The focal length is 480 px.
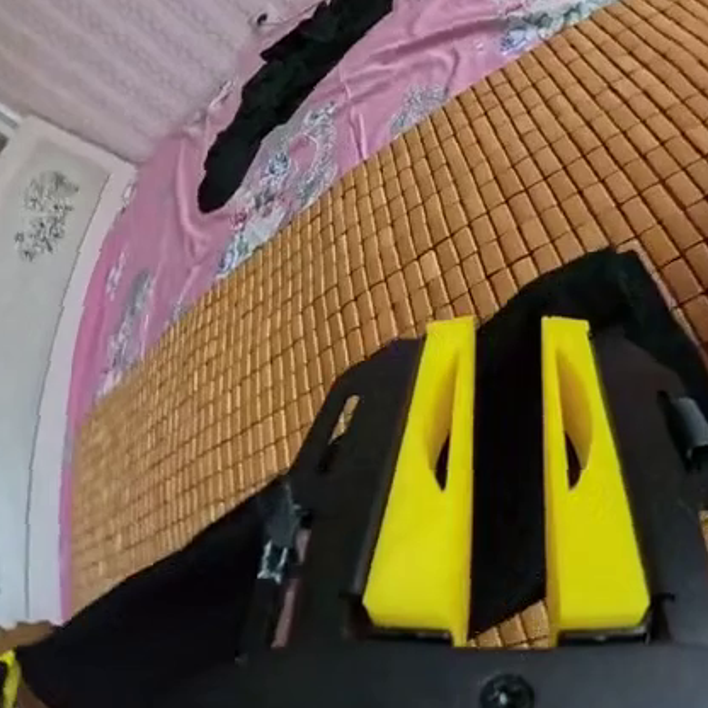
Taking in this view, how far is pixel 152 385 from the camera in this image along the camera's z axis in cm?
102.9

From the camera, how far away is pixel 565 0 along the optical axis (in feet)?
1.882

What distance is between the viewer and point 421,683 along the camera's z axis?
0.049 meters

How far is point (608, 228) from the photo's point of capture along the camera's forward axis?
0.414m

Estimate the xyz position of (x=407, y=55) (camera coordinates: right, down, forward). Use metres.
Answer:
(0.070, -0.559, 0.800)

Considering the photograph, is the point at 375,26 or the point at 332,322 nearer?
the point at 332,322

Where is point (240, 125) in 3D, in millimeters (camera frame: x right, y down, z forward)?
(-306, -545, 1115)

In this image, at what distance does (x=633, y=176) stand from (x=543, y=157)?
0.404 feet

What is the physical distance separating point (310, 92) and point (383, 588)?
1.139 meters

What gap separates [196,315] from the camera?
3.188 ft

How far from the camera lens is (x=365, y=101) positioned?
2.726 feet

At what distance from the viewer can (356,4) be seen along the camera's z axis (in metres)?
1.022

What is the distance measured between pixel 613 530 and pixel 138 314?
4.381 feet

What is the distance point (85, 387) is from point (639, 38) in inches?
61.95

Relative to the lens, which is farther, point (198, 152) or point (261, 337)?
point (198, 152)

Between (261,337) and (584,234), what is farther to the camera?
(261,337)

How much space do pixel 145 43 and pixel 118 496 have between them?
1488mm

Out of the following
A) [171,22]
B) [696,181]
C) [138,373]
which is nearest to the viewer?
[696,181]

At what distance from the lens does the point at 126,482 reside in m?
0.992

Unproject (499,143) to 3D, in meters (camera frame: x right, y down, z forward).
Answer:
(0.176, -0.272, 0.558)

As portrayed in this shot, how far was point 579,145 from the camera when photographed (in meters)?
0.470

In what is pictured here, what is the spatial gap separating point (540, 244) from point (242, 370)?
0.512m

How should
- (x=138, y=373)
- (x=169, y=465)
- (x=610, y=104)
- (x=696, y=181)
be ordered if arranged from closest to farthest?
(x=696, y=181), (x=610, y=104), (x=169, y=465), (x=138, y=373)
